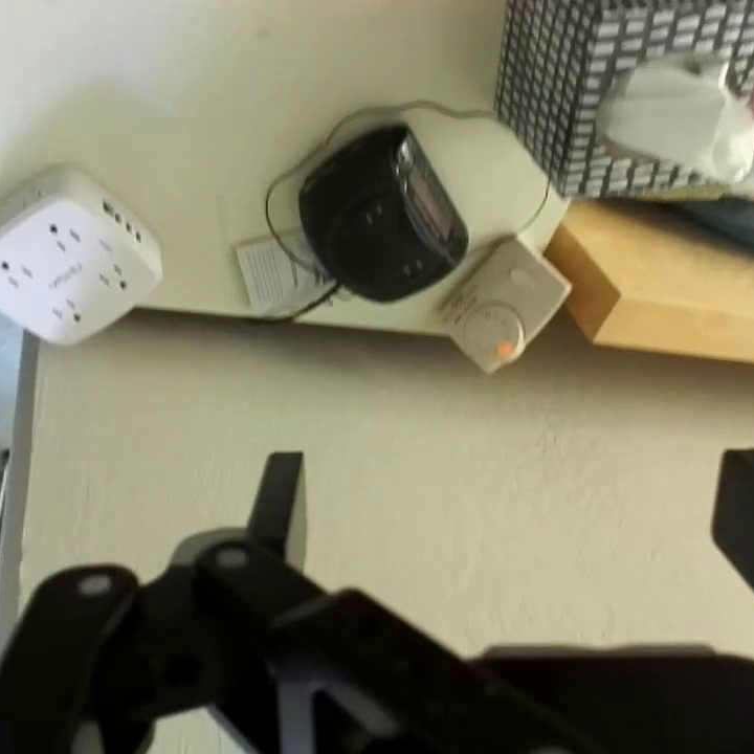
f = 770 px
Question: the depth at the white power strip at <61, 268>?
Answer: Roughly 0.542m.

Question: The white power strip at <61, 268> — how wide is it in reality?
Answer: Roughly 0.112m.

